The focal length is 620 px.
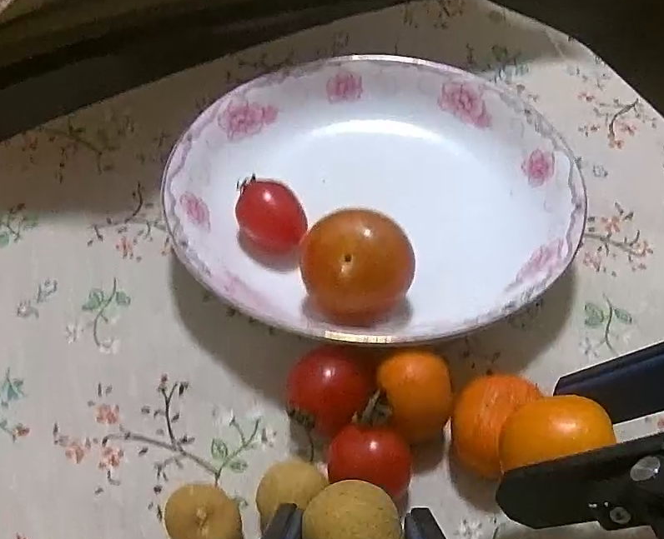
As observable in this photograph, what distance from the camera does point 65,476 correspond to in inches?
8.26

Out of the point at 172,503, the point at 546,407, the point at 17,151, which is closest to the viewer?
the point at 546,407

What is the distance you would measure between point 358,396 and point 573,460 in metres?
0.090

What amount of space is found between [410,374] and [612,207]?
0.538 feet

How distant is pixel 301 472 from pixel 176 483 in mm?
50

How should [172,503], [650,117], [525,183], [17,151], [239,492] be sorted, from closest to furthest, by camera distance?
[172,503] → [239,492] → [525,183] → [17,151] → [650,117]

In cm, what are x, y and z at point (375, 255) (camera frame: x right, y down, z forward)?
(1.5, -0.5, 22.2)

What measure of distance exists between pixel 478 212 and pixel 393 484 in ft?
0.467

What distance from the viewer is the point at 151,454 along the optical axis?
0.710 ft

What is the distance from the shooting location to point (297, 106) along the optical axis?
1.052 ft

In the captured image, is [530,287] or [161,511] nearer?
[161,511]

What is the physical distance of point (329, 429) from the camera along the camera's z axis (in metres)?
0.208

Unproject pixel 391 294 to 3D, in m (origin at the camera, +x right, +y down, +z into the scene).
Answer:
(0.022, 0.009, 0.226)

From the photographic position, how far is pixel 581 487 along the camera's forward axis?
129mm

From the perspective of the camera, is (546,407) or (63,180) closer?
(546,407)

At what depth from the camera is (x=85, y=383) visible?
238mm

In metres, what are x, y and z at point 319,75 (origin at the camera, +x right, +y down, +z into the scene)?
(-0.007, -0.105, 0.323)

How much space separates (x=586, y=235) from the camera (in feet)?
0.937

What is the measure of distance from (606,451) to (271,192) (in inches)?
6.99

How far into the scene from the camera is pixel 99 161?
329 millimetres

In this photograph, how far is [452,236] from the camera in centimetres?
27.5

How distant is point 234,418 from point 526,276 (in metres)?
0.126
